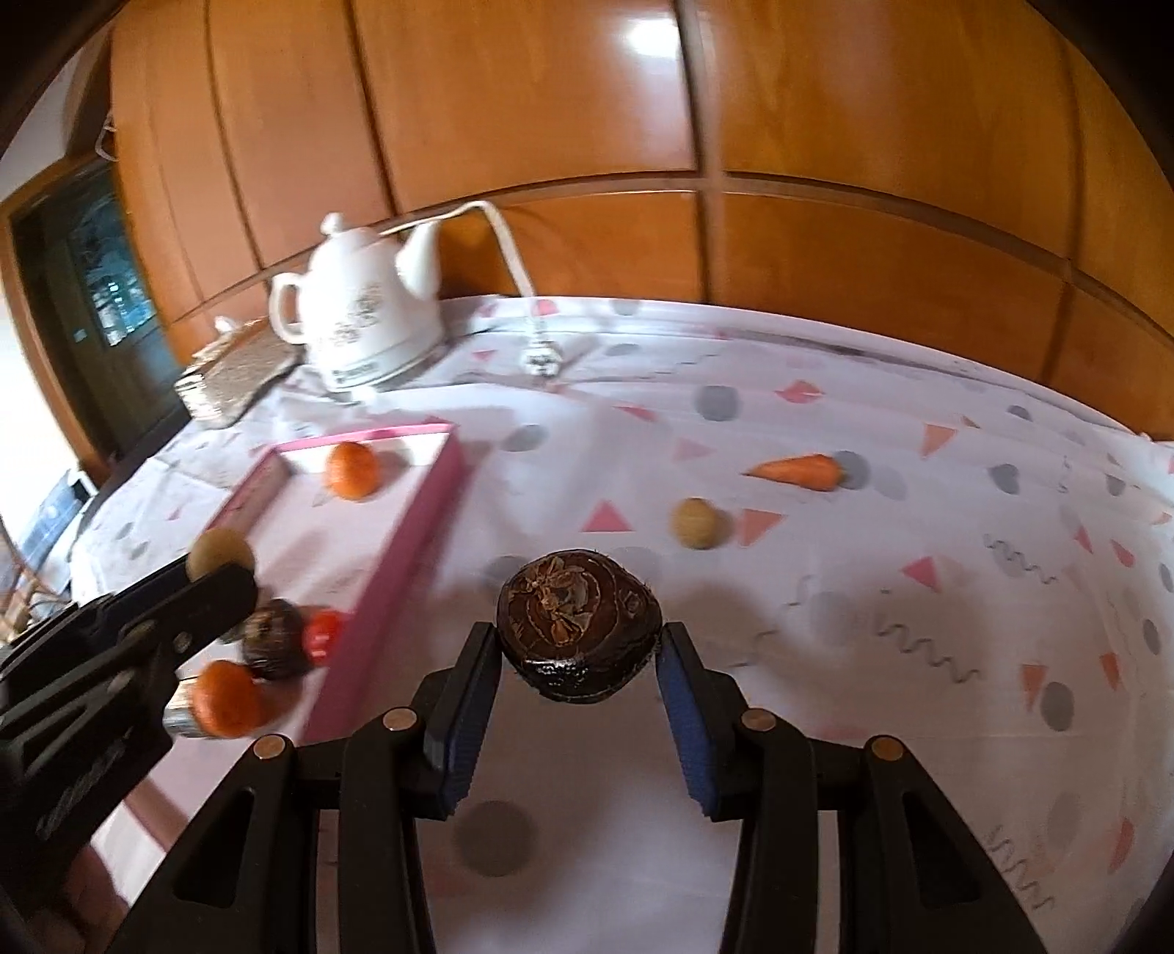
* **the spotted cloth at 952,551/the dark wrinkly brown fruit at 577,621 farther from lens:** The spotted cloth.
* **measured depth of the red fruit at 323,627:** 181 millimetres.
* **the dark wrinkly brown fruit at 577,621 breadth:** 41 millimetres.
